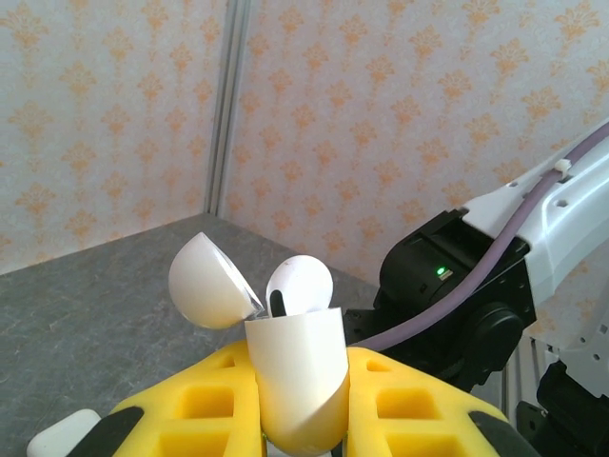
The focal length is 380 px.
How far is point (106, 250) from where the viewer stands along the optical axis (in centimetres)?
67.7

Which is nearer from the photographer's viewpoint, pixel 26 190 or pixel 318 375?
pixel 318 375

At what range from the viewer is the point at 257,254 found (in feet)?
2.58

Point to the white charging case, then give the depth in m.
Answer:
(296, 366), 0.072 m

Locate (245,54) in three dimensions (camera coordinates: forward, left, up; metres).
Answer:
(0.837, 0.123, 0.392)

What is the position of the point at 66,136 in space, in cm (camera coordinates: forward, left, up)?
(60.0, 37.8, 15.0)

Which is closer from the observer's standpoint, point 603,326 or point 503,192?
point 503,192

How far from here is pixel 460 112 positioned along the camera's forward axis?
2.199 feet

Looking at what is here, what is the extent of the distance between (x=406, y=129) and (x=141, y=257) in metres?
0.55

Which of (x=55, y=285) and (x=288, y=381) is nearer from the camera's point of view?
(x=288, y=381)

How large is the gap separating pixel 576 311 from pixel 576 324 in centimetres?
2.4

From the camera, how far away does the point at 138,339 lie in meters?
0.49

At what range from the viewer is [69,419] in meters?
0.35

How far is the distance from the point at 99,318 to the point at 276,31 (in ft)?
2.13

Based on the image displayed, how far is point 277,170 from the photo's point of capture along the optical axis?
87.5 cm

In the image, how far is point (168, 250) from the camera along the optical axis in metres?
0.72

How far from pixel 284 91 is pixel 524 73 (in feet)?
1.49

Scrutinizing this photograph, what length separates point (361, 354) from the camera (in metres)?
0.08
